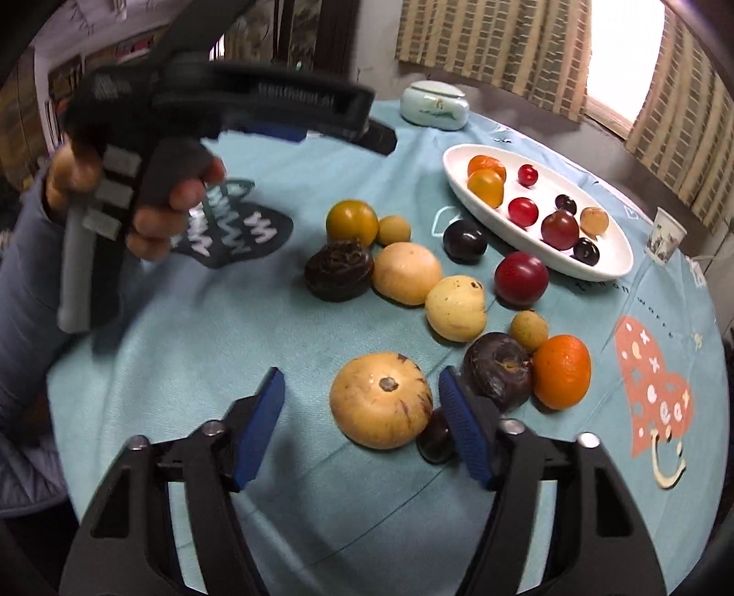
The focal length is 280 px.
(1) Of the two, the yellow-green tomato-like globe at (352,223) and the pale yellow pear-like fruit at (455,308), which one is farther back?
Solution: yellow-green tomato-like globe
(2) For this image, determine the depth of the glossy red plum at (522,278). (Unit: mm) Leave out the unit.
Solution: 168
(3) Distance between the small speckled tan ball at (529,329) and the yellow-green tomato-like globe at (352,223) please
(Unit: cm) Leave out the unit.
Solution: 13.5
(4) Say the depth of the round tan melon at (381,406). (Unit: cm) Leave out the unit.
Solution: 10.8
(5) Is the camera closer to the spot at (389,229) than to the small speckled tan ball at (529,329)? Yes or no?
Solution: No
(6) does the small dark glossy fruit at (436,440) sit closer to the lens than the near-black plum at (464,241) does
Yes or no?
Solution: Yes
